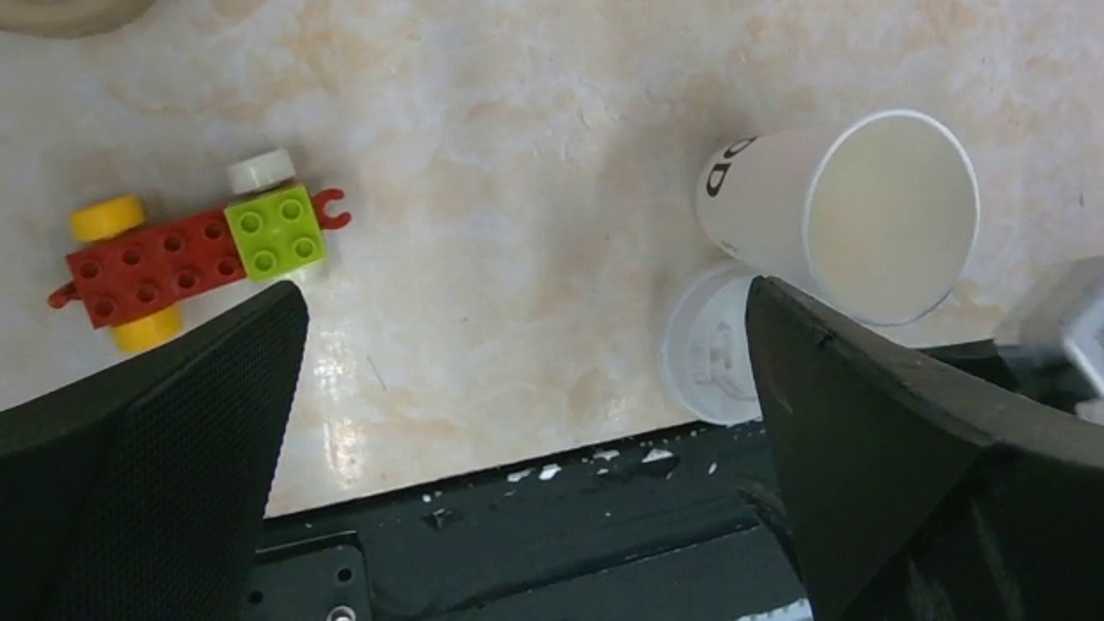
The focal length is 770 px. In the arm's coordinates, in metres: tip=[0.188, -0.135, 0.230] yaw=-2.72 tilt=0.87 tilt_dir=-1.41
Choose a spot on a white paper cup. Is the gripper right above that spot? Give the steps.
White paper cup: pixel (895, 228)
Going straight down, the gripper lands at: (385, 218)
Offset right in the picture ≈ 0.223 m
Offset up in the picture ≈ -0.002 m
Picture right, in the arm's axes = (cos(yaw), sin(yaw)) = (cos(-2.72), sin(-2.72)) = (-0.912, -0.409)
Picture up, in the arm's axes = (-sin(yaw), cos(yaw)) = (0.409, -0.912)
Move = offset right × picture right + offset up × picture up = 0.223 × (-0.912, -0.409) + (-0.002) × (0.409, -0.912) = (-0.204, -0.089) m
Target = tip + move = (0.188, -0.135) + (-0.204, -0.089) = (-0.016, -0.224) m
Distance to move = √((-0.204)² + (-0.089)²) = 0.223 m
Lined up (within 0.02 m)? 0.223 ≥ 0.02, so no
